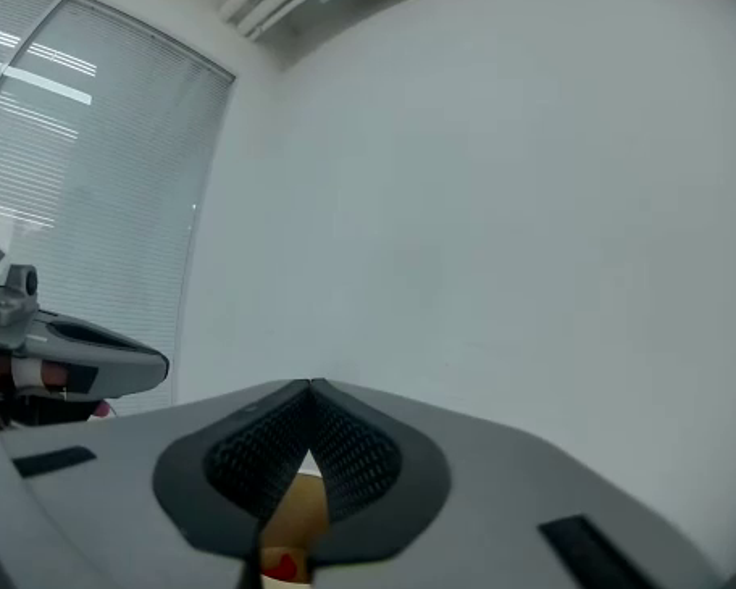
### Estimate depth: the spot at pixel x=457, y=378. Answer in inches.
approximately 24.7 in

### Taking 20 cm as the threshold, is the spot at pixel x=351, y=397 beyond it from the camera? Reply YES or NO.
NO

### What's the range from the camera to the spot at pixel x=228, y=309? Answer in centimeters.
approximately 98.8 cm

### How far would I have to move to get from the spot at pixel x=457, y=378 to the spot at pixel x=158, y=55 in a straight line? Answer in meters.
approximately 1.787 m

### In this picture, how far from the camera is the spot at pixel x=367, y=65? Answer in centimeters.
approximately 79.5 cm

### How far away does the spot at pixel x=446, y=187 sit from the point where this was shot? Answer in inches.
approximately 25.9 in

